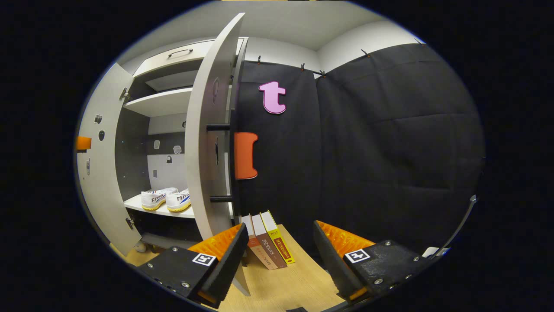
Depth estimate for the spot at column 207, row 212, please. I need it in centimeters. 12.8 centimeters
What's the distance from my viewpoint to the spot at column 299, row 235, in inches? 36.5 inches
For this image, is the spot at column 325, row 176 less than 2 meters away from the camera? Yep
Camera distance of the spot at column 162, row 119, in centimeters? 52.4 centimeters
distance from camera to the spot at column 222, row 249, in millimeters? 86 millimeters
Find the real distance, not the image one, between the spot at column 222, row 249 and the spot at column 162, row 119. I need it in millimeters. 790 millimeters
